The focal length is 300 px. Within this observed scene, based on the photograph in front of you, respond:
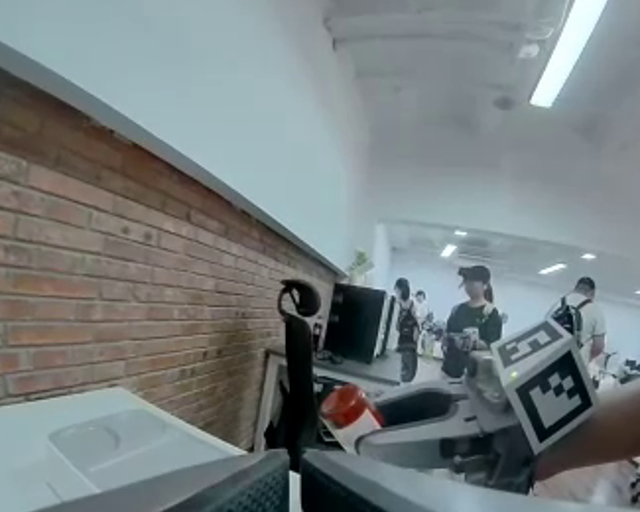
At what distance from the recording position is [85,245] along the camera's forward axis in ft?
2.062

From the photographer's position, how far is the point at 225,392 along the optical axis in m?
1.319

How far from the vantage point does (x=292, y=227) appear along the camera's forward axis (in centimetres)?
157.8

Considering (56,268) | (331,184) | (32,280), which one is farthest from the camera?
(331,184)

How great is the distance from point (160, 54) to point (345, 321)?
66.20 inches

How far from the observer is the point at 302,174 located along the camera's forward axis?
1633 mm

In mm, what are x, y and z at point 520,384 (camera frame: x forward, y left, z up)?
(178, -144, -86)

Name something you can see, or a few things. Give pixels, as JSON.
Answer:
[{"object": "bottle", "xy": [351, 410]}]

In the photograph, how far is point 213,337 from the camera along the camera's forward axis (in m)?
1.198

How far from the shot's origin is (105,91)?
1.705 feet

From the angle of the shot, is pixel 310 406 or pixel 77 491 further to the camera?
pixel 310 406

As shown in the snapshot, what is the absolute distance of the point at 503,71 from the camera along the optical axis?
2073mm

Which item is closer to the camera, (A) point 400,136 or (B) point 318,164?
(B) point 318,164

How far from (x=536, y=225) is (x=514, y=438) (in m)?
3.552

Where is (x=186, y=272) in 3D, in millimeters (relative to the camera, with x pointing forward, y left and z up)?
(1011, 484, -53)

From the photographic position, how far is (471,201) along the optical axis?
10.307 feet

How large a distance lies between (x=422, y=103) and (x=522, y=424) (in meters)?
3.208

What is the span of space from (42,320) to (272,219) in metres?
1.016
